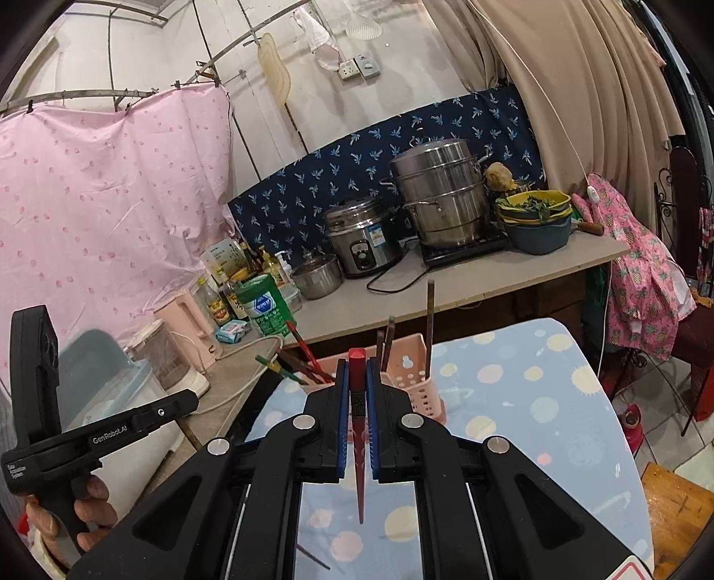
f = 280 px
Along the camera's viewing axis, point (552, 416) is 30cm out.
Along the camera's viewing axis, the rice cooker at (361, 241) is 93cm out.
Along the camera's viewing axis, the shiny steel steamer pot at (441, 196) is 72cm out.
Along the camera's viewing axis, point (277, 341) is 76cm out.
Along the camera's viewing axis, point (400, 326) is 77cm out.
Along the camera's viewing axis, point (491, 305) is 75cm out.
